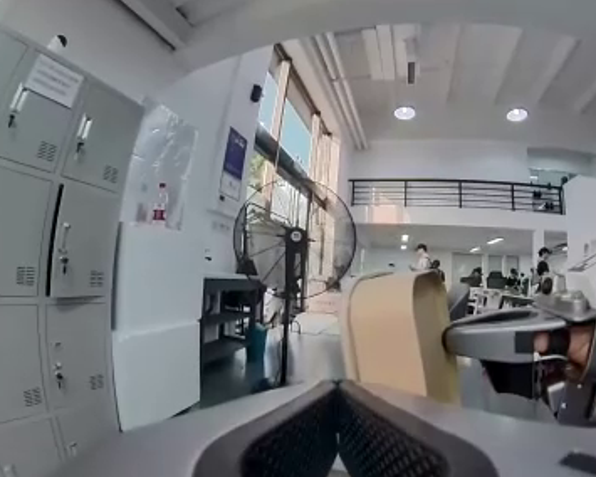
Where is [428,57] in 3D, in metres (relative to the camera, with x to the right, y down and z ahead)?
(2.441, -3.630, 4.055)

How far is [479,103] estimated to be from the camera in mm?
4810

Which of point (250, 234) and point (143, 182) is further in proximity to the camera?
point (250, 234)

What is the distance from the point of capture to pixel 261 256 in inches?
108.94

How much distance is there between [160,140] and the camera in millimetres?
1291

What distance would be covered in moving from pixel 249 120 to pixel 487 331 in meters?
2.923

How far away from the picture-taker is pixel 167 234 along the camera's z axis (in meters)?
1.269

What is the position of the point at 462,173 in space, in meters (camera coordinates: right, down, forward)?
(4.044, -1.697, 5.483)

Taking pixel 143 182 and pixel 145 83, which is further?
pixel 145 83

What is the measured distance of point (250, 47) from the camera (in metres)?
1.619

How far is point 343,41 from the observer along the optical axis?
159.71 inches

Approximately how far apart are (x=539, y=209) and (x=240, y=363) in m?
7.069

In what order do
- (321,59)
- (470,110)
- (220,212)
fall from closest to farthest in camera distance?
(220,212), (321,59), (470,110)

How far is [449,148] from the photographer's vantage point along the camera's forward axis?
5677mm

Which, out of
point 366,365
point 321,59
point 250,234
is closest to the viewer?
point 366,365

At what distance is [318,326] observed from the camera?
3.677 meters

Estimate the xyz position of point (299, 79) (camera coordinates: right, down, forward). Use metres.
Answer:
(-0.029, -3.001, 4.442)

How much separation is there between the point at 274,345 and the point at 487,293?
3241mm

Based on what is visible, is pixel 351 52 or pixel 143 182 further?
pixel 351 52

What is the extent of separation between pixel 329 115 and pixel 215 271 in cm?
456.4

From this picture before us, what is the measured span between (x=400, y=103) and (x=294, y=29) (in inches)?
199.40

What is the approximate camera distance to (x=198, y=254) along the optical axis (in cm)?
147.1

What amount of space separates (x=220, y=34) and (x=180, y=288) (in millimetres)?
1680
